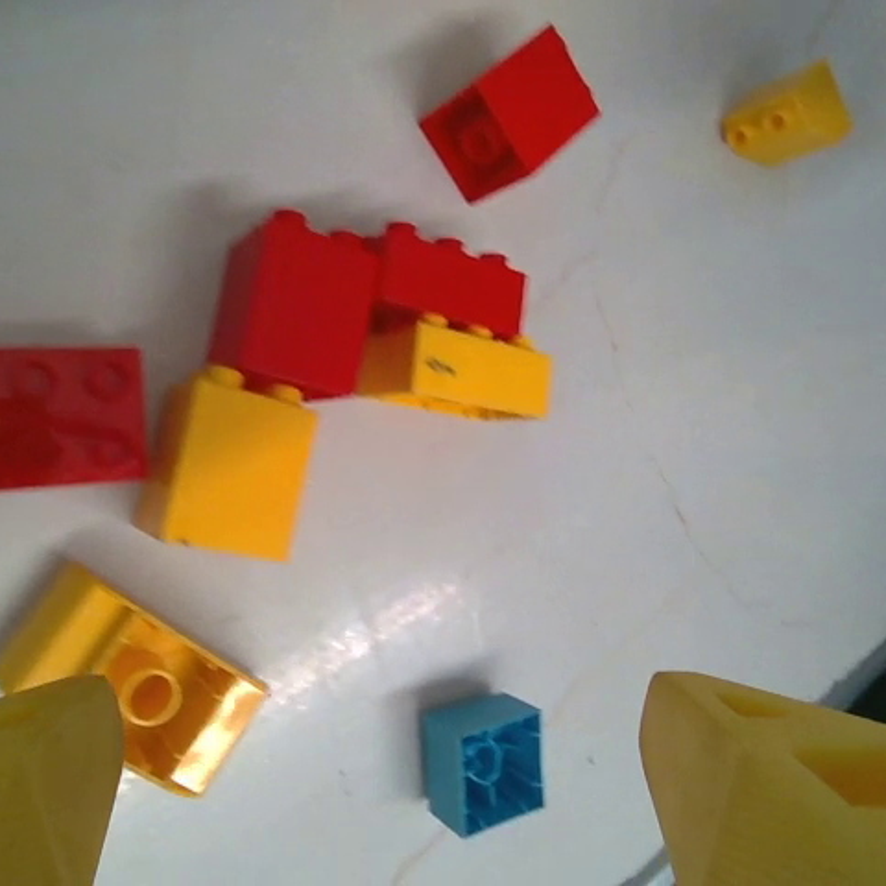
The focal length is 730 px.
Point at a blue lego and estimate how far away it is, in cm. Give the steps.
Pixel: (480, 742)
Edge pixels: (425, 769), (539, 761)
Span in pixels = √((539 − 425)² + (769 − 761)²) = 114 px
Physical span ≈ 3.6 cm
Depth = focal length × physical span ÷ span in pixels = 730 × 3.6 ÷ 114 = 23.1 cm
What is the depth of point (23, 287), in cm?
17.8
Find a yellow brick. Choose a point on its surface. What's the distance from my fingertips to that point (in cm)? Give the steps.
Where the fingertips would meet: pixel (380, 712), depth ≈ 9.4 cm
Yellow brick: pixel (226, 484), depth ≈ 17.0 cm
Forward = object depth − fingertip depth = 17.0 − 9.4 = 7.6 cm
Right of the fingertips ≈ -3.5 cm
Down from the fingertips ≈ -2.5 cm
Straight-line distance = √(forward² + right² + down²) = √(7.6² + (-3.5)² + (-2.5)²) = 8.7 cm
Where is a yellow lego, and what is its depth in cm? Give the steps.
Pixel: (185, 702)
Edge pixels: (28, 618), (229, 748)
Span in pixels = √((229 − 28)² + (748 − 618)²) = 239 px
Physical span ≈ 5.9 cm
Depth = focal length × physical span ÷ span in pixels = 730 × 5.9 ÷ 239 = 18.0 cm
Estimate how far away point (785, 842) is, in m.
0.063
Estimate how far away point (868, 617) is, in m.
0.357
